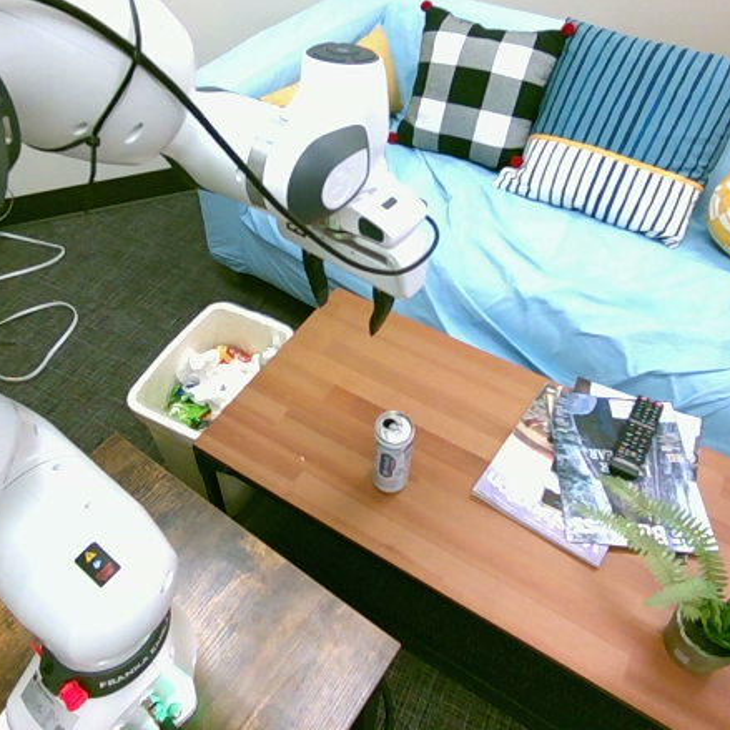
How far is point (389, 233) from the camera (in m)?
0.667
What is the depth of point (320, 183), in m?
0.569
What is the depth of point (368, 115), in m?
0.613
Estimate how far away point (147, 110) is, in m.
0.364
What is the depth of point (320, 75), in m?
0.585
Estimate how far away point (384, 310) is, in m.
0.803
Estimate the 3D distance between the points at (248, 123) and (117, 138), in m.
0.234
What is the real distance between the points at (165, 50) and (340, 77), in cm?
25.6
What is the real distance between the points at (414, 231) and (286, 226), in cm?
17.9
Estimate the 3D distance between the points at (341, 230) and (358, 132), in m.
0.147
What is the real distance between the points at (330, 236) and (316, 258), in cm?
6.2
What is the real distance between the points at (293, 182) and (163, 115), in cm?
20.1
